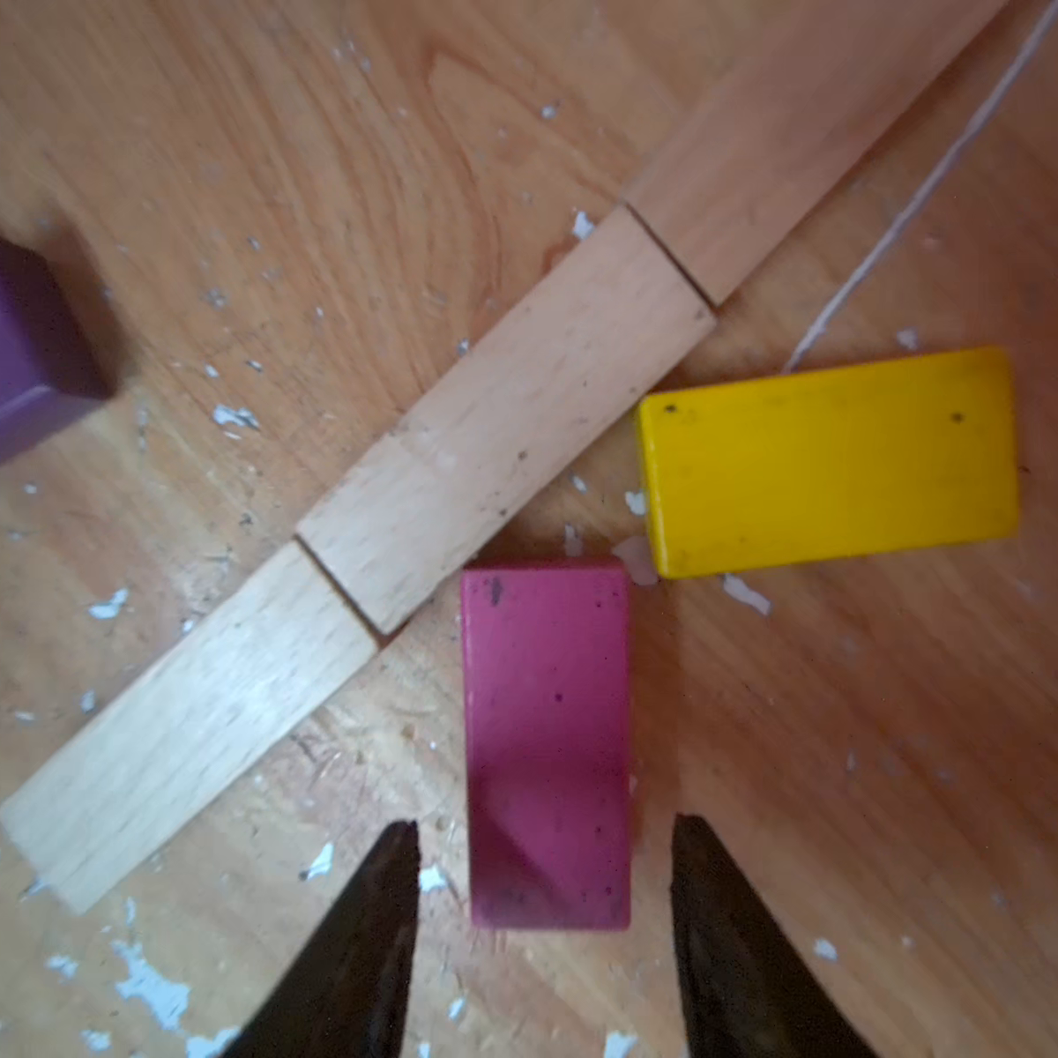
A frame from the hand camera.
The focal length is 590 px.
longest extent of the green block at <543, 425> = no green block in this image
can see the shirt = N
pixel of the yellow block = <828, 464>
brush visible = N
